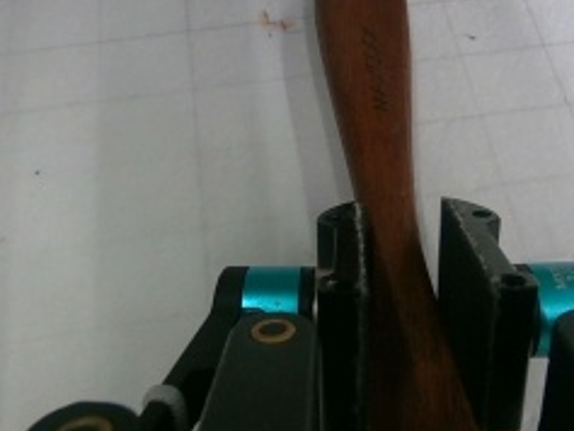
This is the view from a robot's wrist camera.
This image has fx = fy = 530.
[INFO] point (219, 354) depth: 7 centimeters
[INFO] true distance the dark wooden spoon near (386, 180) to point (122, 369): 7 centimeters
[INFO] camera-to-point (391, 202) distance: 10 centimeters
